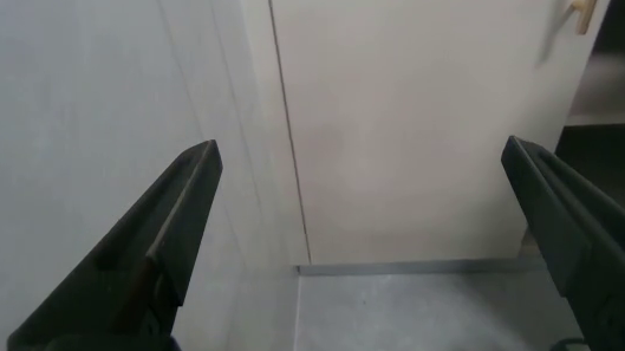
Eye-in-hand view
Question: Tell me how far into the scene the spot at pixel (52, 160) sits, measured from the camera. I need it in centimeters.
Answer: around 17.1 centimeters

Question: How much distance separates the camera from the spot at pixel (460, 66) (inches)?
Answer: around 19.6 inches

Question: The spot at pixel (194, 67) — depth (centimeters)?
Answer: around 31.5 centimeters

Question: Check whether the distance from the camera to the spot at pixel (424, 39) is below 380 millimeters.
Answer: no

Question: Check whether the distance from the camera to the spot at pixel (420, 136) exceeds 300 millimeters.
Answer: yes

